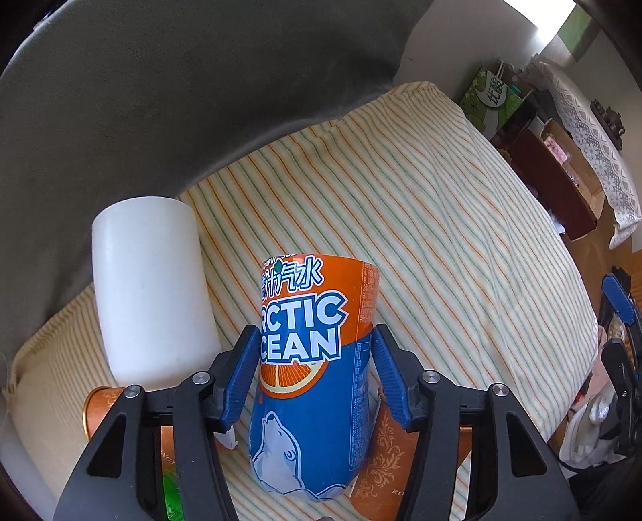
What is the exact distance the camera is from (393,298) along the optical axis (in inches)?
6.42

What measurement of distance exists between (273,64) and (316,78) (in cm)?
5.6

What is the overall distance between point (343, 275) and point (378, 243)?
0.267ft

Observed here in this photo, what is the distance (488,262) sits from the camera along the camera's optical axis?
17.1cm

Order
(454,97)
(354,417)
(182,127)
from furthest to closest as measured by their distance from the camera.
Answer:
(454,97) > (182,127) > (354,417)

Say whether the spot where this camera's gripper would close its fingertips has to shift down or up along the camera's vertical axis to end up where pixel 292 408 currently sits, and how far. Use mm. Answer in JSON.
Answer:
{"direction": "down", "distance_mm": 22}

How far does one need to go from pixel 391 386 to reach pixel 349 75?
28.7 cm

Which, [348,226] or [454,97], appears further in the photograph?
[454,97]

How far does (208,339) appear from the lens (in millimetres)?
116

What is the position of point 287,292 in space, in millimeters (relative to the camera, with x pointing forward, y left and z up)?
(100, 12, -11)

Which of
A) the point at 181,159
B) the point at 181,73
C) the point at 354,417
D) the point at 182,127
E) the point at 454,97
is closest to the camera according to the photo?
the point at 354,417

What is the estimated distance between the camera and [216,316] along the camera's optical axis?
0.511ft

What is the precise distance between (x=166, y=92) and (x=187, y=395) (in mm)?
186

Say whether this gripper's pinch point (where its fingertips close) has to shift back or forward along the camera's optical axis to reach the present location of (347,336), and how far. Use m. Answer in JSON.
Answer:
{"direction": "back", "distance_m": 0.035}

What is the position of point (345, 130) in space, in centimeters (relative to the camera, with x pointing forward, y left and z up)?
(18.5, -2.4, 11.4)

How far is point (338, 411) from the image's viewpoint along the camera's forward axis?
88 millimetres

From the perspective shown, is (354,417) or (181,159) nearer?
(354,417)

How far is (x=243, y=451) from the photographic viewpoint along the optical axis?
13.3 centimetres

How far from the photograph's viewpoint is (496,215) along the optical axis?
0.180 meters

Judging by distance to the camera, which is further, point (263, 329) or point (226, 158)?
point (226, 158)

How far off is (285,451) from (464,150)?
274mm

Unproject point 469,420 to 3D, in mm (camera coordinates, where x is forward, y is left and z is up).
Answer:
(60, -52, -53)

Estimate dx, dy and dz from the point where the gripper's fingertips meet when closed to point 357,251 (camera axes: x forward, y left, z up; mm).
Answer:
(39, -28, 45)

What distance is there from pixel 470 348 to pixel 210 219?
220mm

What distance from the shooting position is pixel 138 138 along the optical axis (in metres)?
0.131

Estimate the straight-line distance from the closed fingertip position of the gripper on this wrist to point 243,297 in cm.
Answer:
5.8

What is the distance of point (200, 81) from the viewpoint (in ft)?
0.424
